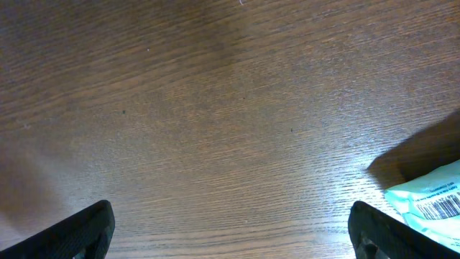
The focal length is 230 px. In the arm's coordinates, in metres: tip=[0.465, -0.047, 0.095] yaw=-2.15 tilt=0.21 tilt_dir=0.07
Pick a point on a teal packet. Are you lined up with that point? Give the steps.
Teal packet: at (424, 198)
Going straight down, the gripper lands at: (244, 139)
Error right in the picture ≈ 0.126 m
Error up in the picture ≈ -0.028 m
Picture right, in the arm's axes = (cos(yaw), sin(yaw)) = (cos(-2.15), sin(-2.15)) = (-0.547, -0.837)
Picture up, in the arm's axes = (-sin(yaw), cos(yaw)) = (0.837, -0.547)
Move = error right · picture right + error up · picture up = 0.126 · (-0.547, -0.837) + (-0.028) · (0.837, -0.547) = (-0.092, -0.090) m
New position = tip + move = (0.465, -0.047) + (-0.092, -0.090) = (0.373, -0.137) m
Length of the move = √((-0.092)² + (-0.090)²) = 0.129 m
Lined up (within 0.02 m)? 0.129 ≥ 0.02, so no
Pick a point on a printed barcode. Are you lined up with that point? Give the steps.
Printed barcode: at (441, 208)
Going straight down, the gripper lands at: (244, 139)
Error right in the picture ≈ 0.133 m
Error up in the picture ≈ -0.031 m
Picture right, in the arm's axes = (cos(yaw), sin(yaw)) = (cos(-2.15), sin(-2.15)) = (-0.547, -0.837)
Picture up, in the arm's axes = (-sin(yaw), cos(yaw)) = (0.837, -0.547)
Move = error right · picture right + error up · picture up = 0.133 · (-0.547, -0.837) + (-0.031) · (0.837, -0.547) = (-0.099, -0.094) m
New position = tip + move = (0.465, -0.047) + (-0.099, -0.094) = (0.366, -0.141) m
Length of the move = √((-0.099)² + (-0.094)²) = 0.137 m
Lined up (within 0.02 m)? 0.137 ≥ 0.02, so no
